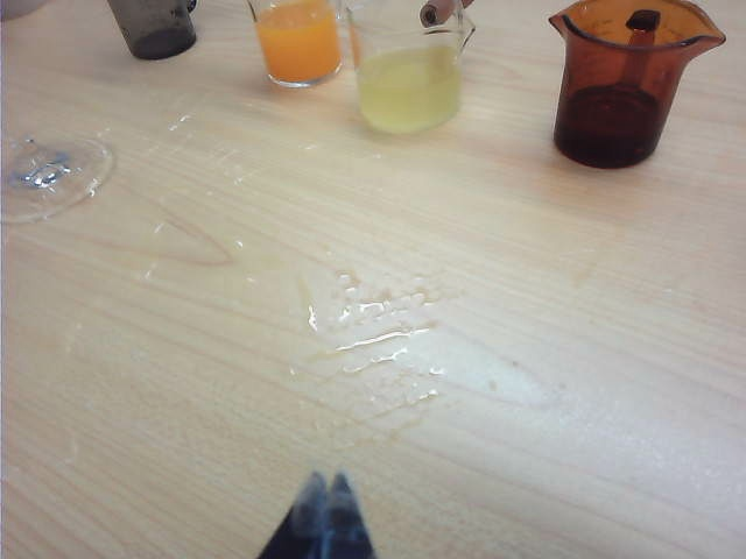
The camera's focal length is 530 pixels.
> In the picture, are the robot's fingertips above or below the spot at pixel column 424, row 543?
above
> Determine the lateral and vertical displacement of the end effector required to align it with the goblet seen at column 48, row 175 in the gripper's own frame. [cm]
18.3 cm left and 2.6 cm down
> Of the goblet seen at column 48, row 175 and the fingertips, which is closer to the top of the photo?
the goblet seen at column 48, row 175
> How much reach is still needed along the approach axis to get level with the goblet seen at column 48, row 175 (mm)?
220 mm
